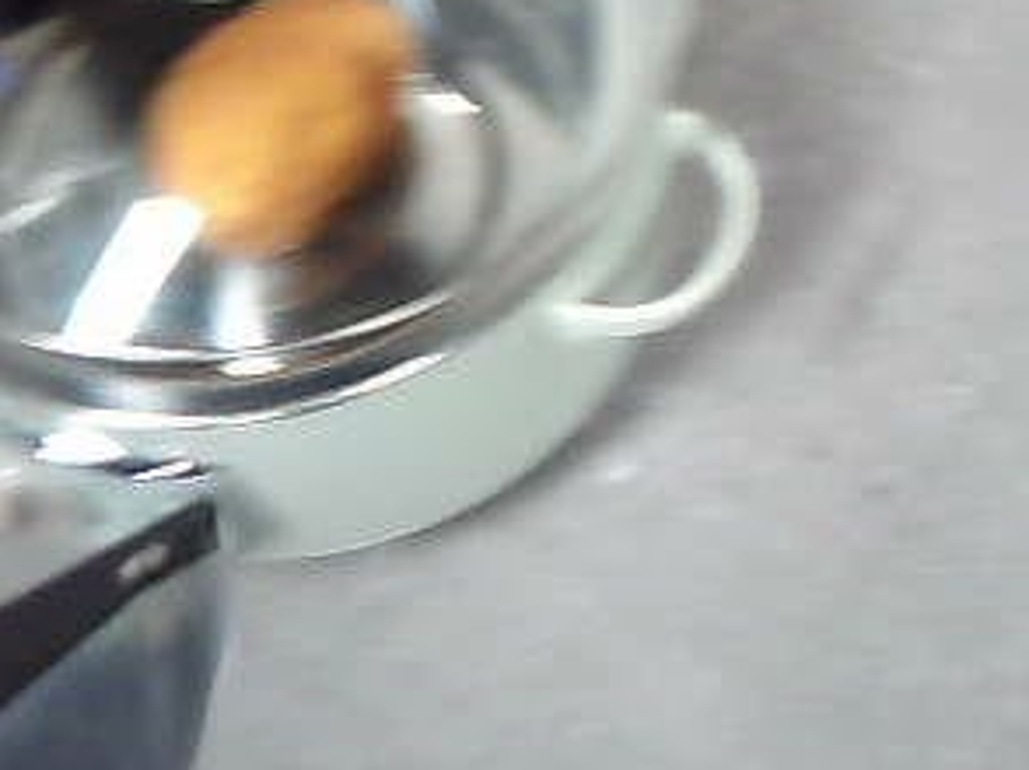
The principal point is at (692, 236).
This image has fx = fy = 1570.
Query: Output the position of the potato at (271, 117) relative to the camera: x, y, z in cm, axes x right, y down, z forward.
Result: (-12.5, -3.6, 46.8)
